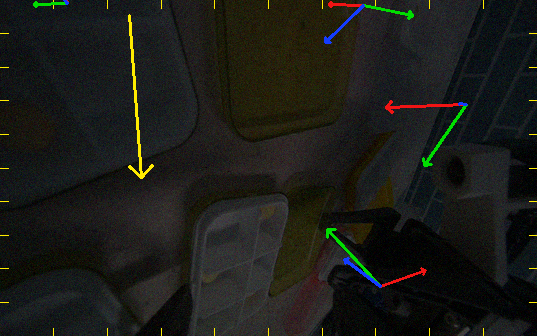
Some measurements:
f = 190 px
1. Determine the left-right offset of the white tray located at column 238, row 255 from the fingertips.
left: 15 mm
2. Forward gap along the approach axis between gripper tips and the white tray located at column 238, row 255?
19 mm
